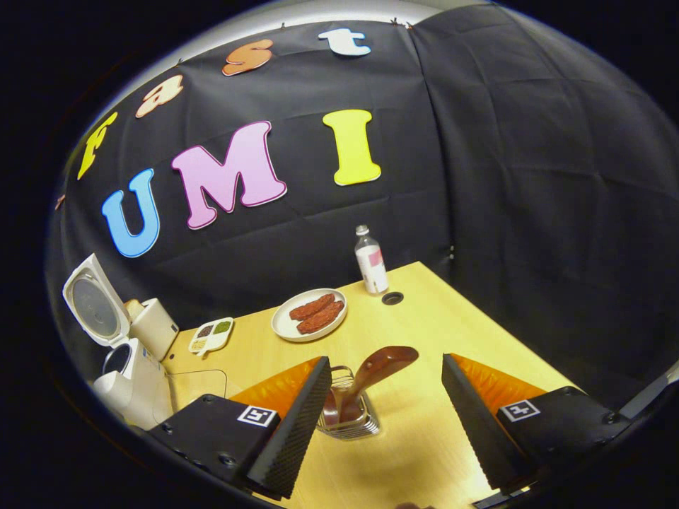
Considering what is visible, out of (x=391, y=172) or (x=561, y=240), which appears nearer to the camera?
(x=561, y=240)

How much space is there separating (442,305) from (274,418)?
17.92 inches

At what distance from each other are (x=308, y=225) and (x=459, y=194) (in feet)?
1.907

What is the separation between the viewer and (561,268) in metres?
0.451

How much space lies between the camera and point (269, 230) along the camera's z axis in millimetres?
706

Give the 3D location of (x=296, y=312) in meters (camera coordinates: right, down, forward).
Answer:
(-0.118, 0.172, 0.577)

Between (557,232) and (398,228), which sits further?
(398,228)

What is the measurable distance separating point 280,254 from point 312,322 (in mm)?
313

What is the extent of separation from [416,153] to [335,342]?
750mm

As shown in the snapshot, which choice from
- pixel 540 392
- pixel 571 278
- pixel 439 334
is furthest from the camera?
pixel 571 278

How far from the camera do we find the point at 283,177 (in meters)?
0.667

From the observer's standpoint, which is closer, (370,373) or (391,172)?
(370,373)

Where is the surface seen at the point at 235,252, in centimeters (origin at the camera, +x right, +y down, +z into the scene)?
(-35.1, -0.8, 70.3)

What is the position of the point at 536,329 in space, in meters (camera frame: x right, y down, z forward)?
(0.722, 0.325, 0.566)

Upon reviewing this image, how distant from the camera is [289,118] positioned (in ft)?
1.993

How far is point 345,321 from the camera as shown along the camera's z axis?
19.98 inches

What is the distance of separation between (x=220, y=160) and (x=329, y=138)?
0.366 meters

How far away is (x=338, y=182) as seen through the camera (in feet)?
2.317

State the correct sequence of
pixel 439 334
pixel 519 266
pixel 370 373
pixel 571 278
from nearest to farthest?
1. pixel 370 373
2. pixel 439 334
3. pixel 571 278
4. pixel 519 266

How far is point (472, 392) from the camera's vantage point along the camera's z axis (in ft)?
0.243

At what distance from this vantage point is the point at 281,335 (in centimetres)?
47.9

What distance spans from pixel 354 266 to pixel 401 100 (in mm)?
746

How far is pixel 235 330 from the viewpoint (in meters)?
0.601
